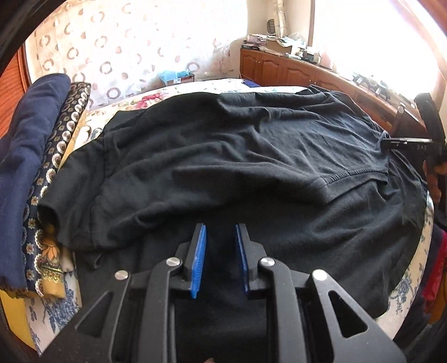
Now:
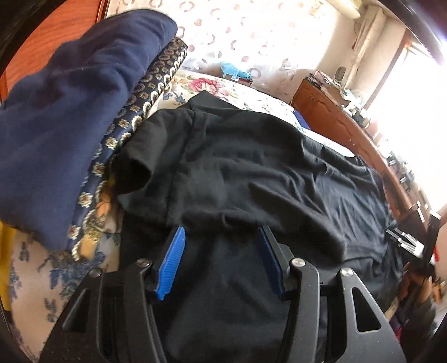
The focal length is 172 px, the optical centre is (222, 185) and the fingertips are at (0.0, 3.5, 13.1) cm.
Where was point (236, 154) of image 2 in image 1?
[151, 151]
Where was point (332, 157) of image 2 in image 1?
[273, 99]
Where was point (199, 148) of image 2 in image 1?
[116, 166]
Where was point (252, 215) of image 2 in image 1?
[168, 203]
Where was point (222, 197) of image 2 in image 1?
[143, 199]
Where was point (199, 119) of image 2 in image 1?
[108, 140]
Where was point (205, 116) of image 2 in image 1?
[113, 135]
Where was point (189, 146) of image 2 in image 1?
[108, 168]
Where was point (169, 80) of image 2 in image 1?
[75, 123]
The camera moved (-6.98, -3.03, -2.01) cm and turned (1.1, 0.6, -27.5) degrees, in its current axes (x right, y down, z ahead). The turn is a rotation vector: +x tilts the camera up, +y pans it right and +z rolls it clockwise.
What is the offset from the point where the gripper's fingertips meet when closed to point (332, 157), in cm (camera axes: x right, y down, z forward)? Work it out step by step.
In image 1: (273, 99)
Lens distortion: too large to triangulate
Depth by eye ≈ 27.5 cm
Right of the camera ≈ 20.9 cm
Down from the camera ≈ -5.4 cm
Offset = (right, down, depth) - fingertips = (20.9, -5.4, 27.5) - (0.0, 3.5, 13.1) = (20.9, -8.9, 14.4) cm
Between the fingers? no
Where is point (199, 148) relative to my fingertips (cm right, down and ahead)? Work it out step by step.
In image 1: (116, 166)
Lens distortion: too large to triangulate
Depth by eye ≈ 17.8 cm
Right of the camera = (x - centre x) * depth / focal length = (199 - 222) * 17.8 / 172 = -2.4 cm
Down from the camera = (y - centre y) * depth / focal length = (148 - 185) * 17.8 / 172 = -3.8 cm
Offset = (right, down, depth) - fingertips = (-2.4, -3.8, 17.8) - (0.0, 3.5, 13.1) = (-2.4, -7.3, 4.7) cm
Between the fingers? no
